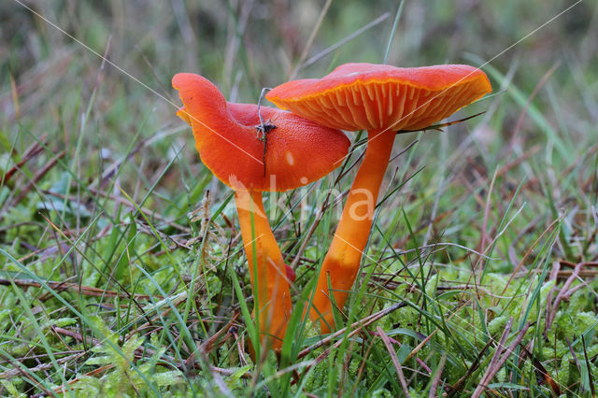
- the red mushroom cap located at (382, 95) maximum length (centimeters): 4.3
- length of the orange mushroom located at (258, 176) (centimeters): 5.6
- the dry grass blade located at (352, 326) overall length (centimeters): 2.5
- estimated depth of the orange mushroom located at (258, 176) (centimeters): 12.1
- depth of the red mushroom cap located at (382, 95) (centimeters): 11.6
